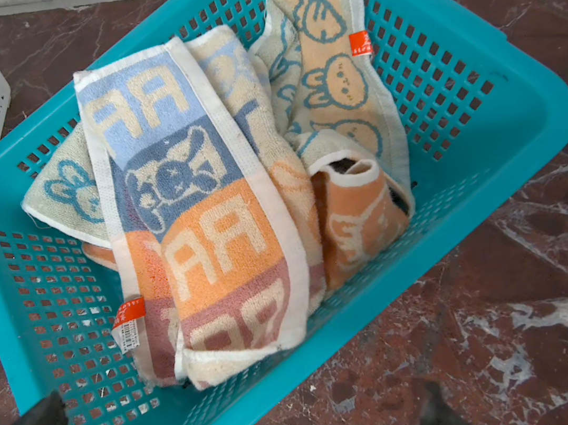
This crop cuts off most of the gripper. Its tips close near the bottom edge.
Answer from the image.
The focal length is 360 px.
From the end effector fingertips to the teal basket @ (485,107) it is 243 millimeters.
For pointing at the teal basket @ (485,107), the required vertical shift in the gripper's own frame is up.
